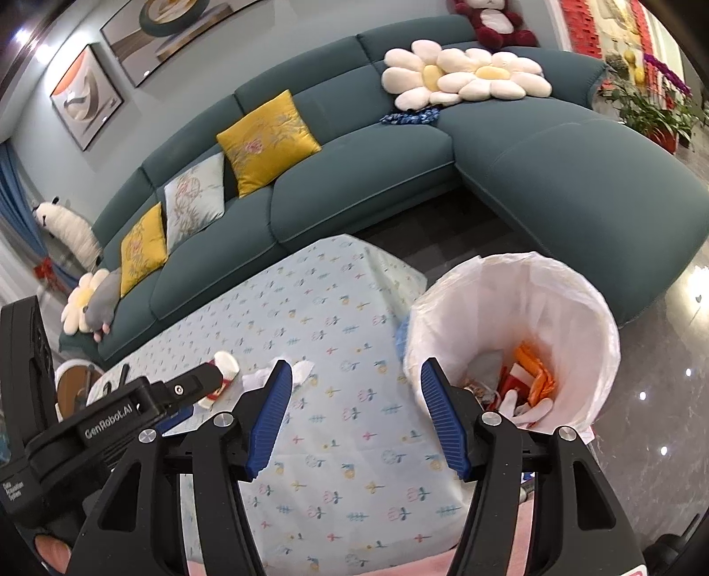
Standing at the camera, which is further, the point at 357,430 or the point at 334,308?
the point at 334,308

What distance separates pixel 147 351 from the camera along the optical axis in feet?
2.012

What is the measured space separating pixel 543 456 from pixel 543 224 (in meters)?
0.582

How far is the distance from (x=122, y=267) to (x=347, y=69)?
1647 millimetres

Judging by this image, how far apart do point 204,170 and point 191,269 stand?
0.527 meters

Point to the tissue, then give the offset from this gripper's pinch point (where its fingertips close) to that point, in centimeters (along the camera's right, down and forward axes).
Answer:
[304, 369], offset (-7.5, 6.4, 24.6)

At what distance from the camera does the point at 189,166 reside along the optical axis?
1.177m

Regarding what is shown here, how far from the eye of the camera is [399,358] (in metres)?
0.333

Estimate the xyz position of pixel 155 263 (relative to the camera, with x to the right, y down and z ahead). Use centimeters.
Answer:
(-102.9, -17.7, 113.0)

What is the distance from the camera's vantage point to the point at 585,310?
0.244m

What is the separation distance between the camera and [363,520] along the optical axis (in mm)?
224

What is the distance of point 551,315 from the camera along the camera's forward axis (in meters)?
0.315

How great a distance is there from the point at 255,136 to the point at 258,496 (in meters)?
1.278

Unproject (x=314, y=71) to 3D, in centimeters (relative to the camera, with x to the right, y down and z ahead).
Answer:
(-20.9, -114.2, 102.7)

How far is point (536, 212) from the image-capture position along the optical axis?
493 millimetres

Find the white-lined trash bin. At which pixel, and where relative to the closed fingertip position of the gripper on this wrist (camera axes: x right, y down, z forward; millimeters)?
(554, 301), offset (265, -31, 170)

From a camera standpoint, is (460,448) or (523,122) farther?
(523,122)

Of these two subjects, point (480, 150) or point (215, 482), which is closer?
point (215, 482)

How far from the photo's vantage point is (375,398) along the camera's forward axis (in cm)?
31.4
